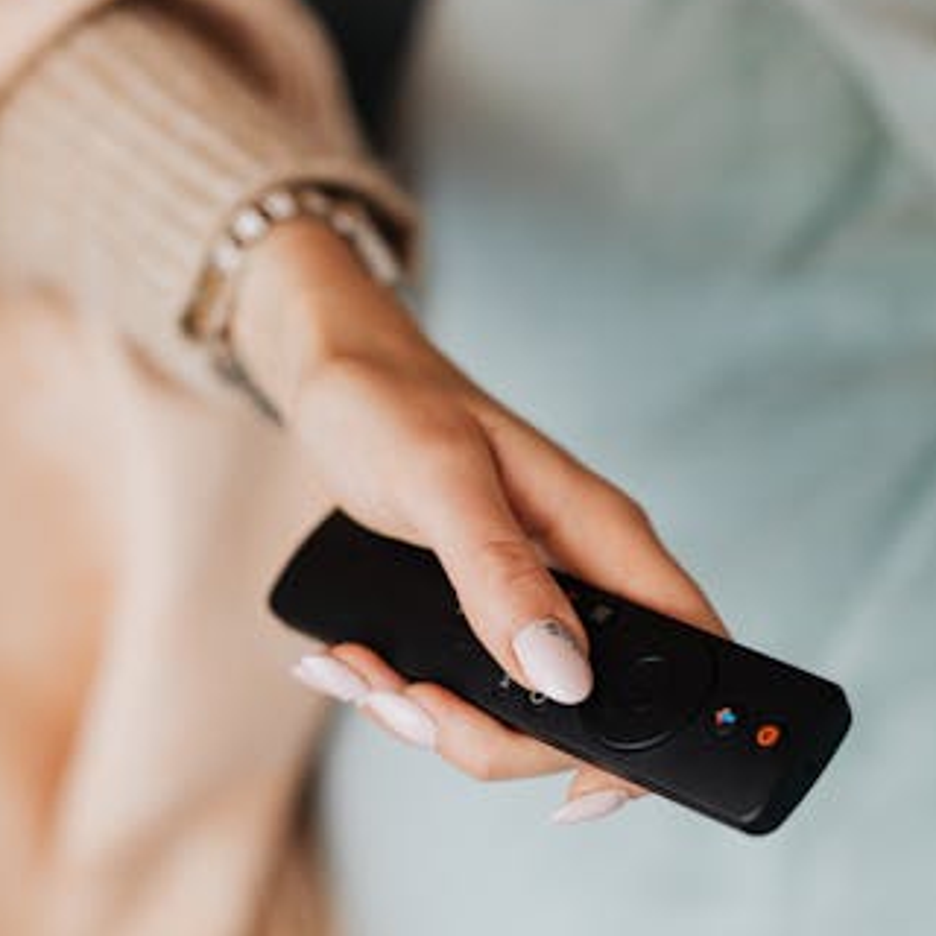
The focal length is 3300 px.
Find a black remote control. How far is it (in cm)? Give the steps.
Position in the image: (636, 665)
Edge pixels: (285, 565), (823, 764)
Apparent span = √((823 − 285)² + (764 − 565)²) = 574 px
True span ≈ 14.0 cm
Distance from the camera = focal length × true span ÷ apparent span = 3300 × 14.0 ÷ 574 = 80.5 cm
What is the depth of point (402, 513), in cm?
85.3
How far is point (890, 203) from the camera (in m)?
1.035
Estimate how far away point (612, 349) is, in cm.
104.3
